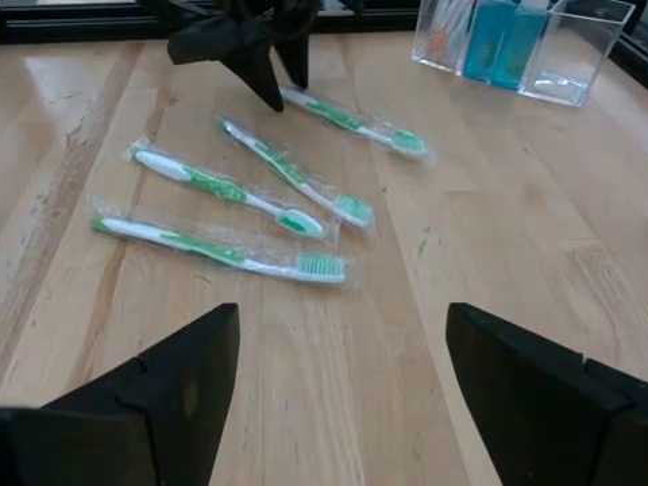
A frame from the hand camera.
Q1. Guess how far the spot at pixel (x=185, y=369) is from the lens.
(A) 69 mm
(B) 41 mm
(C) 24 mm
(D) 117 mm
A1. A

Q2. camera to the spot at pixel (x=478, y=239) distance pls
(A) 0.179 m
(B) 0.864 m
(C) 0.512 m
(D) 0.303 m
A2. D

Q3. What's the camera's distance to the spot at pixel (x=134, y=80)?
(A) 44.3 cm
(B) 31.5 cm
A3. A

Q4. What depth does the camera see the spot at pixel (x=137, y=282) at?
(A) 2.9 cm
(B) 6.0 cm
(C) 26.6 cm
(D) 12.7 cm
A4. C

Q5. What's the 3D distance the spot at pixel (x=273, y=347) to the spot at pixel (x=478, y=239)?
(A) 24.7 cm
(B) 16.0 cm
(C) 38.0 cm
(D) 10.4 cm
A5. B

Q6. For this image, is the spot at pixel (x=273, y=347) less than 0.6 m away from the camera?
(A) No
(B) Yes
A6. B

